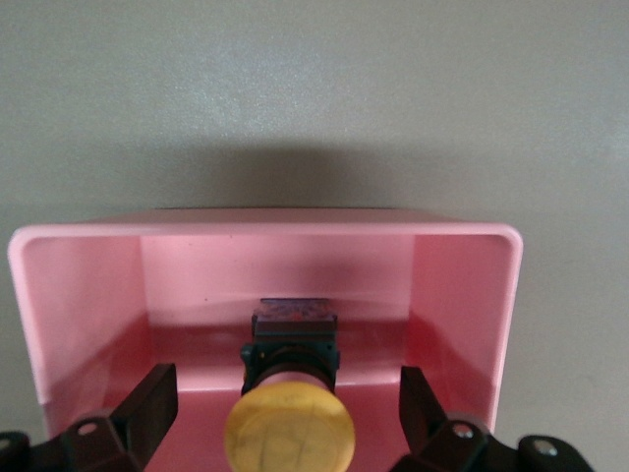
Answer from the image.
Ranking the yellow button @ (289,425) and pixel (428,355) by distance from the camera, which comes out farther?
pixel (428,355)
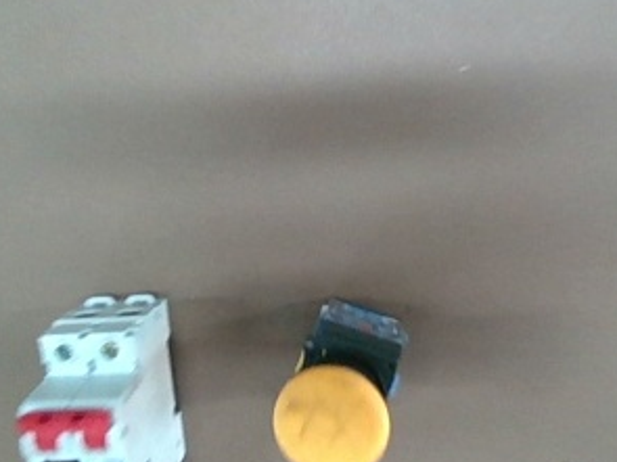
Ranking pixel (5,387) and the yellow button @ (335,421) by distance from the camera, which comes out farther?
pixel (5,387)
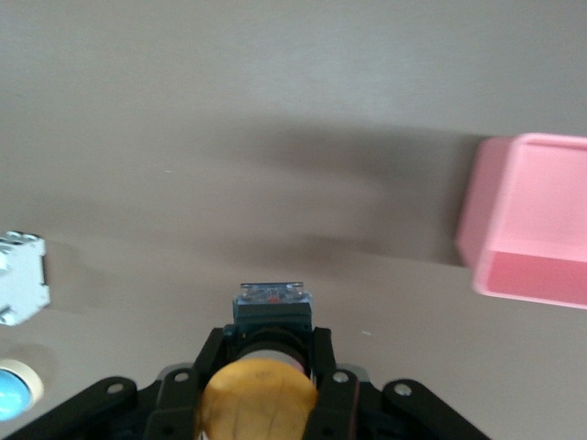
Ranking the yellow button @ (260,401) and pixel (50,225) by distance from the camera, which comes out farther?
pixel (50,225)
